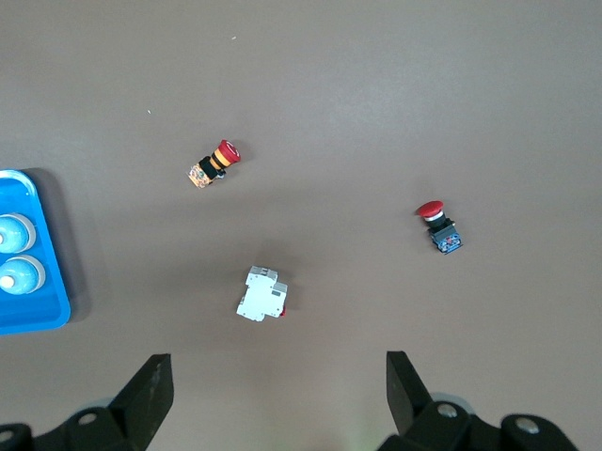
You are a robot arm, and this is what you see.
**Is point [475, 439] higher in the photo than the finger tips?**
no

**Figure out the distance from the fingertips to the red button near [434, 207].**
44.0 cm

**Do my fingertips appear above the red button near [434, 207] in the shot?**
no

